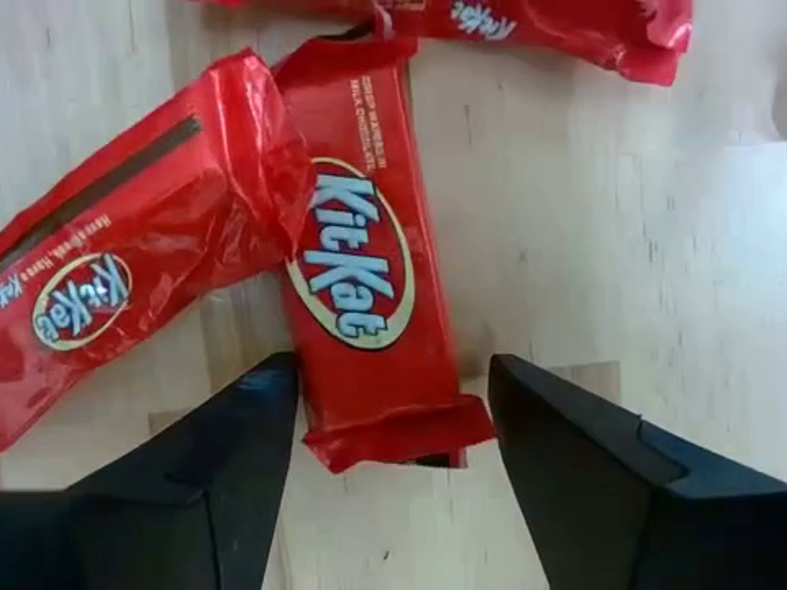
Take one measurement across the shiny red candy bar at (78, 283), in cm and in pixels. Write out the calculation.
Physical size ~ 2.6 cm
Opposite edges: (27, 209), (125, 350)
Apparent size = sqrt((125 - 27)**2 + (350 - 209)**2) = 172 px
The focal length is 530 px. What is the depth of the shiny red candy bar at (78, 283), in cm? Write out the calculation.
Depth = focal length * physical size / apparent size = 530 * 2.6 / 172 = 8.0 cm
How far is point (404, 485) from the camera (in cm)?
10.2
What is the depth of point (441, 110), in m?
0.093
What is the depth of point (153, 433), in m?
0.097
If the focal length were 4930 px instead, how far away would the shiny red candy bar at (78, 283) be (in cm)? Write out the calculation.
Depth = focal length * physical size / apparent size = 4930 * 2.6 / 172 = 74.5 cm
